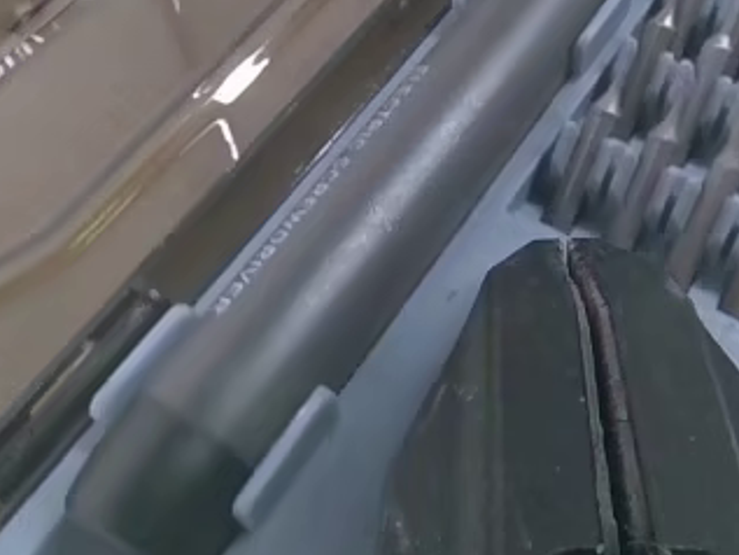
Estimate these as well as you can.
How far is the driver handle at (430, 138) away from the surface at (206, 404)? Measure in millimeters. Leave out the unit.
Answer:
44
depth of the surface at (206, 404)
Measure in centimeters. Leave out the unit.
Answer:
10.2
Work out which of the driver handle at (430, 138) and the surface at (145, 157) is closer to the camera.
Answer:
driver handle at (430, 138)
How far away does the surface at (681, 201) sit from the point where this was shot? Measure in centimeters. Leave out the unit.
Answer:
11.9
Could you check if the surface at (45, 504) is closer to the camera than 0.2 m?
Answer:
yes
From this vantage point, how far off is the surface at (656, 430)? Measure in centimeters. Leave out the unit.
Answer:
6.5
